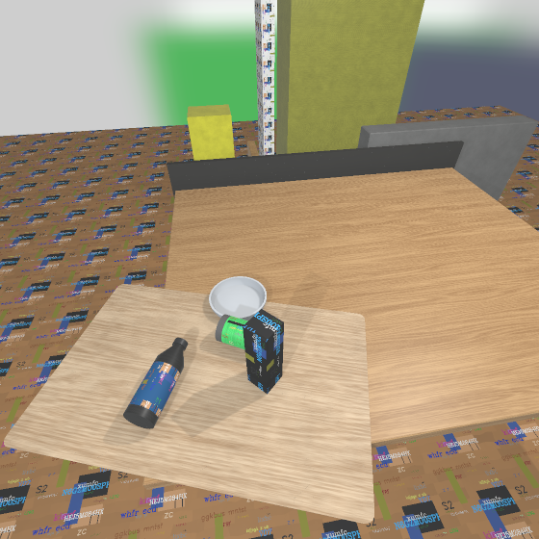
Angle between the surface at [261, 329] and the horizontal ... 0°
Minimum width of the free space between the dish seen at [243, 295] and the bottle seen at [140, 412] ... 4 inches
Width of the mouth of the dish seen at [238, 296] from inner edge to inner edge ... 5 inches
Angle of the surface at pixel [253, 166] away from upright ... 0°
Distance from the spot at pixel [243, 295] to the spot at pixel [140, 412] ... 14 inches
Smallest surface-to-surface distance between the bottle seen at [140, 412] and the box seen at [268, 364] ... 5 inches
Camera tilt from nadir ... 48°
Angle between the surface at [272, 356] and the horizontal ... 90°
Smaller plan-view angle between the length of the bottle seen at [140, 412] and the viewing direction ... 15°
